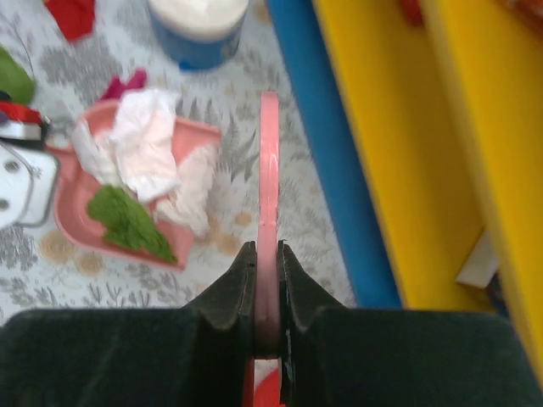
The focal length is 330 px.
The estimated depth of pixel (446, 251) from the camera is 34.6cm.
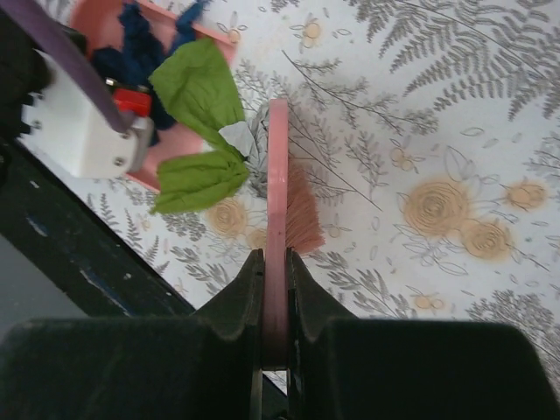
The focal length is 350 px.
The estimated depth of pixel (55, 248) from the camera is 40.2cm.
